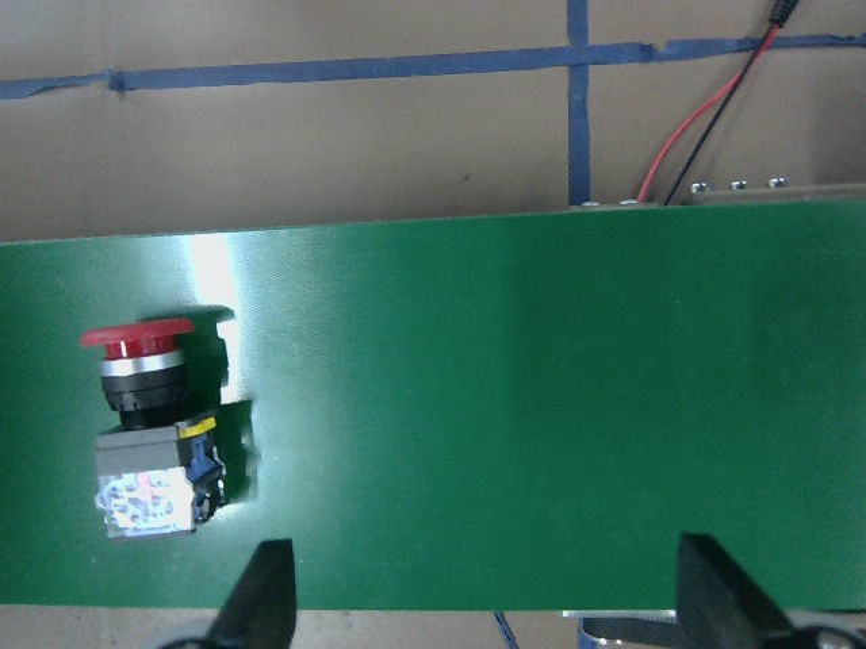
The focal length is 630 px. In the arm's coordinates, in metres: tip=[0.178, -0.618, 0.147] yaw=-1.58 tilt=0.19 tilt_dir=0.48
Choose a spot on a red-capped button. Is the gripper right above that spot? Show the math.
Red-capped button: at (142, 338)
Spot straight below the gripper: (487, 487)
Error right in the image ≈ -0.127 m
Error up in the image ≈ 0.059 m
Image right, in the arm's axes = (cos(yaw), sin(yaw)) = (cos(-1.58), sin(-1.58)) = (-0.009, -1.000)
Image up, in the arm's axes = (-sin(yaw), cos(yaw)) = (1.000, -0.009)
Move = error right × image right + error up × image up = -0.127 × (-0.009, -1.000) + 0.059 × (1.000, -0.009) = (0.060, 0.126) m
Goal = tip + move = (0.178, -0.618) + (0.060, 0.126) = (0.238, -0.492) m
Length of the move = √(0.060² + 0.126²) = 0.140 m
Lined up (within 0.02 m)? 0.140 ≥ 0.02, so no
